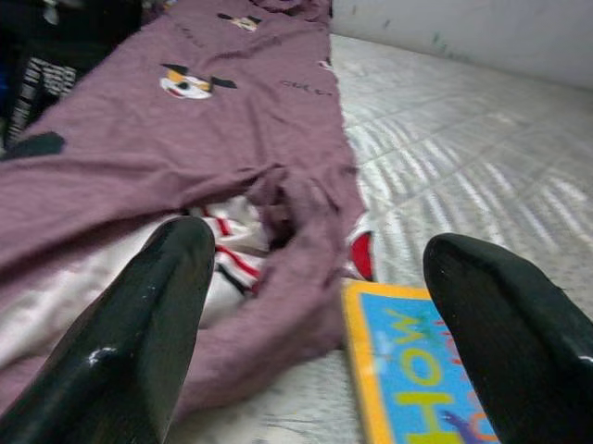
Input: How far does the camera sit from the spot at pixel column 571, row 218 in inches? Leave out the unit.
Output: 22.0
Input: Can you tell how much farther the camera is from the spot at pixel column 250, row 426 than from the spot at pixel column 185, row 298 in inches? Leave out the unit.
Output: 6.2
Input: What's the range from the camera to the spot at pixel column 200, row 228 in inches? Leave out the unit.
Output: 3.7
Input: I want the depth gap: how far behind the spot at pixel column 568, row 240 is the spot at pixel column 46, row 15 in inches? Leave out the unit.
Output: 15.3
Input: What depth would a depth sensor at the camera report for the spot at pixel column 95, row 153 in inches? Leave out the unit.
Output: 15.1
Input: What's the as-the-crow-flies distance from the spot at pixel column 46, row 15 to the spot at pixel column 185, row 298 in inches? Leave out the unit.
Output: 44.2
